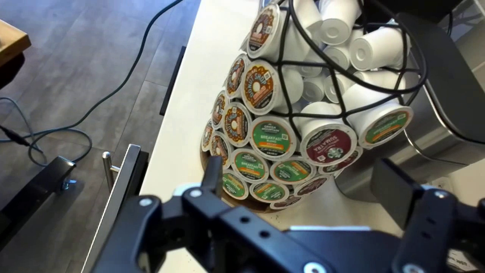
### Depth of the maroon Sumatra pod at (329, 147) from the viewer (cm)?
25.1 cm

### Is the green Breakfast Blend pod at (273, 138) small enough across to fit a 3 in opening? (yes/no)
Yes

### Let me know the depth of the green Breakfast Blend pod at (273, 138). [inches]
10.8 in

